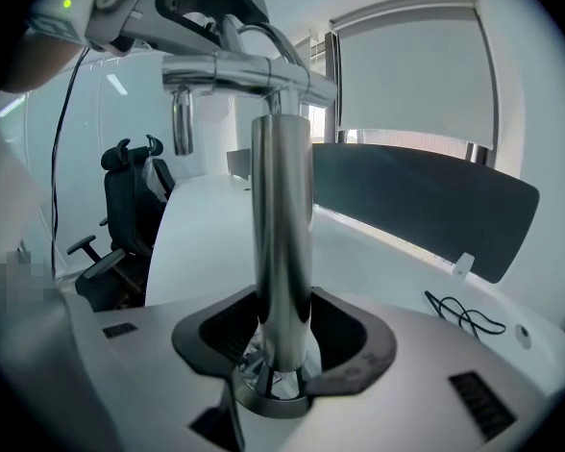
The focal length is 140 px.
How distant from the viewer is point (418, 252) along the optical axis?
0.301 m

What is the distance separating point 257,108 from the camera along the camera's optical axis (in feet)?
3.418

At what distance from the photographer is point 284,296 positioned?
0.081 metres

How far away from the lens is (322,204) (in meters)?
0.555

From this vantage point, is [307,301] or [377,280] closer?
[307,301]

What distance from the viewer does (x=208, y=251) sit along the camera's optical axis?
34.9 centimetres

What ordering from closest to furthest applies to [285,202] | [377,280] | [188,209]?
[285,202], [377,280], [188,209]

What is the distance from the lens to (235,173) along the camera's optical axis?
1345 millimetres

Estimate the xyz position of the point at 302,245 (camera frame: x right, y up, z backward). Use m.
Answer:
(0.011, -0.011, -0.078)

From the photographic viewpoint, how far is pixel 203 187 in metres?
1.020

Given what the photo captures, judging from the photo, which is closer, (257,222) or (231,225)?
(257,222)

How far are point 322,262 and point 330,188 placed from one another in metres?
0.296

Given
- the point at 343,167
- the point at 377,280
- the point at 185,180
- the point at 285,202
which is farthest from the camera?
the point at 185,180

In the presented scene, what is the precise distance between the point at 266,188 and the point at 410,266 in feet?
1.287

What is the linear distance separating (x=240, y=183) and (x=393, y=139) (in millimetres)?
1090

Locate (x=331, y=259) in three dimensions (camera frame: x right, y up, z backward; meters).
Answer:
(0.114, -0.078, -0.323)

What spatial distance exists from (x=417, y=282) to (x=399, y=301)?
0.271 feet

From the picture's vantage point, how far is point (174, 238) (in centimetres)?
39.5

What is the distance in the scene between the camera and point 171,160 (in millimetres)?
1342

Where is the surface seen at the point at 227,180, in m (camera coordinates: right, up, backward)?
(-0.503, 0.410, -1.238)

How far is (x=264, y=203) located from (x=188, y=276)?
29.8 centimetres

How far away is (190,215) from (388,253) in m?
0.702
